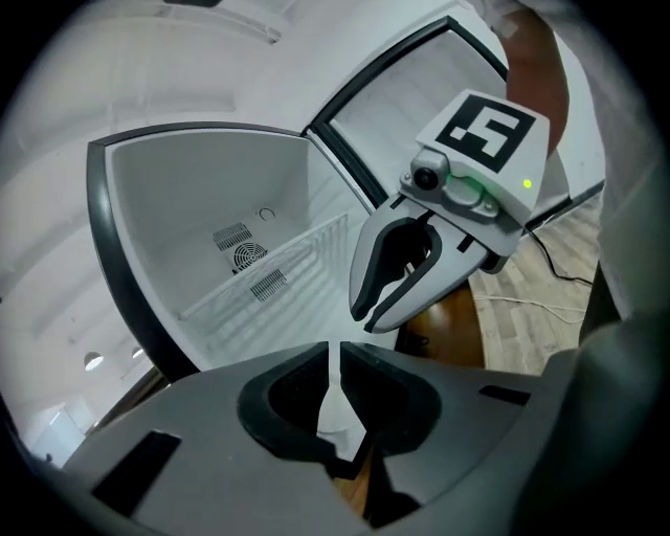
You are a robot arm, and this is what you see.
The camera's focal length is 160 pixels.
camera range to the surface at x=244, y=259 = 13.3 in.
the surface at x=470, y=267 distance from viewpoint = 3.2 in.
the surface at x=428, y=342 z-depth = 9.7 in.
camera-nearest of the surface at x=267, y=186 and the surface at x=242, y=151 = The surface at x=242, y=151.
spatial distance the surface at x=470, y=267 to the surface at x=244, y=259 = 15.4 in.
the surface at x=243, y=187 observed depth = 12.4 in.
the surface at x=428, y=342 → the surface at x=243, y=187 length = 19.9 in.
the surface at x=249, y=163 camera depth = 10.7 in.
